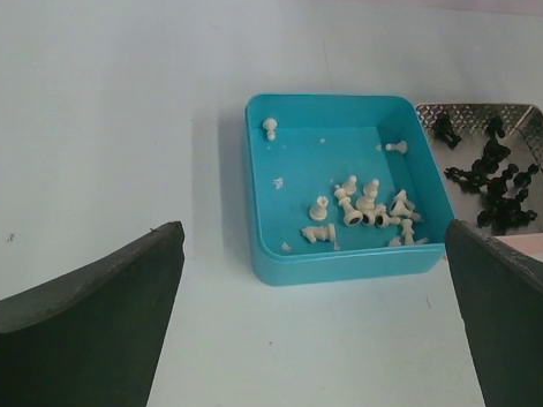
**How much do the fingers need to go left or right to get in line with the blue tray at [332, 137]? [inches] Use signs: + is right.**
0.7

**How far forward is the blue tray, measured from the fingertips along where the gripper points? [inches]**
10.8

